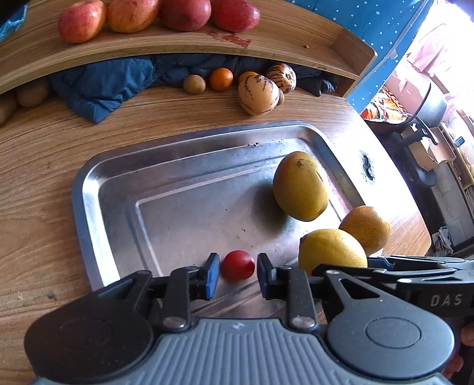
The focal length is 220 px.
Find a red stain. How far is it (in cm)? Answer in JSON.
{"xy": [231, 38], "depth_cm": 23.6}
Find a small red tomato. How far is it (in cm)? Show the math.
Location: (237, 266)
Opposite edges: (237, 250), (237, 280)
Apparent size = 280 - 250 = 30 px
Actual size ≈ 2.4 cm
Depth = focal length · actual size / apparent size = 220 · 2.4 / 30 = 17.6 cm
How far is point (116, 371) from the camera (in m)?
0.035
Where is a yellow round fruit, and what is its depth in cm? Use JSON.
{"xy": [331, 246], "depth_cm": 15.1}
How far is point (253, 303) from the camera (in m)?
0.169
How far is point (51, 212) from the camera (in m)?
0.141
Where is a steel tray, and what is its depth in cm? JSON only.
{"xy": [158, 205], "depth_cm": 18.0}
